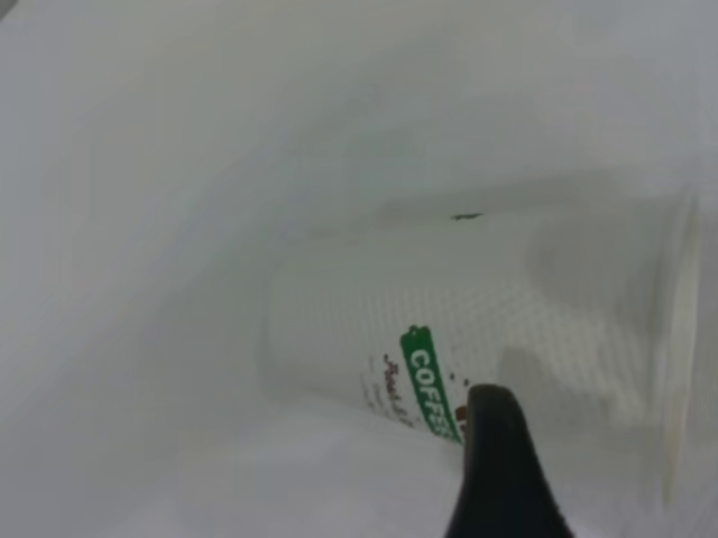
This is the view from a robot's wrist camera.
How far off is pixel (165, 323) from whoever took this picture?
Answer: 31.8 centimeters
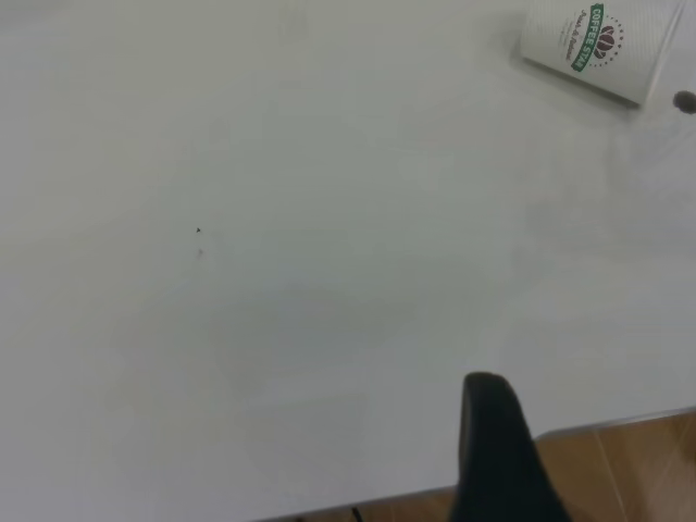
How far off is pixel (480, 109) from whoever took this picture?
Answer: 60.4 centimeters
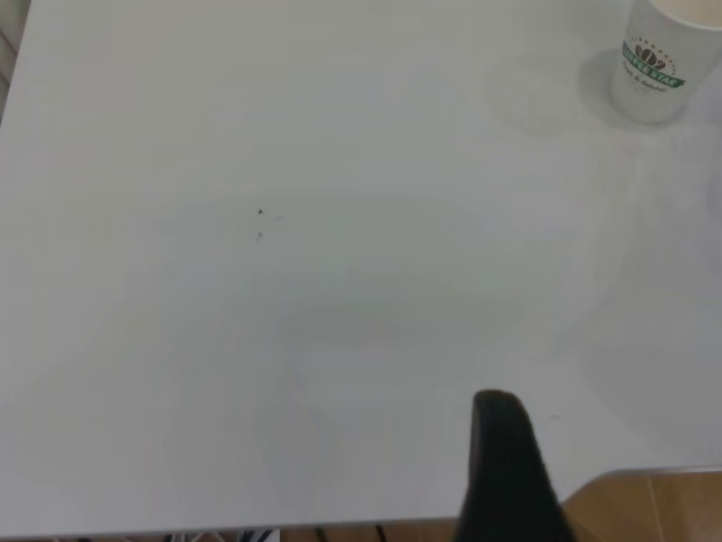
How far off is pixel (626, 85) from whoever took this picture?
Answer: 56.9 centimeters
